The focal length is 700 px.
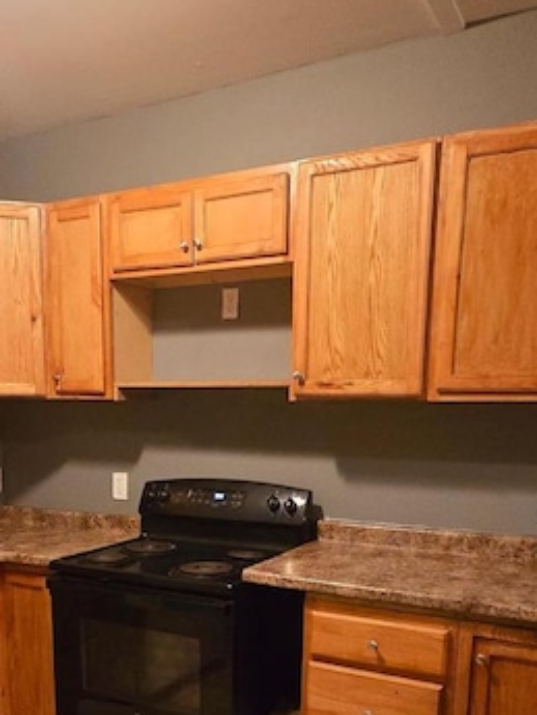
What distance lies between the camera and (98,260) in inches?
111

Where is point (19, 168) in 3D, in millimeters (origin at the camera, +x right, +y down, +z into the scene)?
(-1155, -801, 3462)

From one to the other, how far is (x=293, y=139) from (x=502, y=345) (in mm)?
1162

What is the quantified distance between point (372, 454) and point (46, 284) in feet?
4.77

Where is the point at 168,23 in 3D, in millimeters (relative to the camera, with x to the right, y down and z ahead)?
(-332, -986, 2540)

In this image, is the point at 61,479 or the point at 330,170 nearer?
the point at 330,170

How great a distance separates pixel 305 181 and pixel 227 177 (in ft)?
0.96

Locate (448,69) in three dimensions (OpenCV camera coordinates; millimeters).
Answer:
(557, -855, 2618)

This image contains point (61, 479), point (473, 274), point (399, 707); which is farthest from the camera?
point (61, 479)

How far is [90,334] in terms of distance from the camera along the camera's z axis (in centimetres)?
281

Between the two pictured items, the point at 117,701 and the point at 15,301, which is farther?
the point at 15,301

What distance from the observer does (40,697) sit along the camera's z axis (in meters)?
2.47

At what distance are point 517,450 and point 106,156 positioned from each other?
6.74 feet

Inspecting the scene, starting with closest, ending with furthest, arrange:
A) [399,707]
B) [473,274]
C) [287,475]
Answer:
[399,707], [473,274], [287,475]

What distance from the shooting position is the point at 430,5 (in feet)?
8.01

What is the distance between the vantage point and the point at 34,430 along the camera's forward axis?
10.7 feet

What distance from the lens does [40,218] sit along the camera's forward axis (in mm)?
2948

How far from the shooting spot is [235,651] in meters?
2.04

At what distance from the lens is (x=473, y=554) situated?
235cm

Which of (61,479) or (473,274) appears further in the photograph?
(61,479)

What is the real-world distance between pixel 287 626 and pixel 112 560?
2.18 ft

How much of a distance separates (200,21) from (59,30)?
0.45m

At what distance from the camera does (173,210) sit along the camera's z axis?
268 centimetres
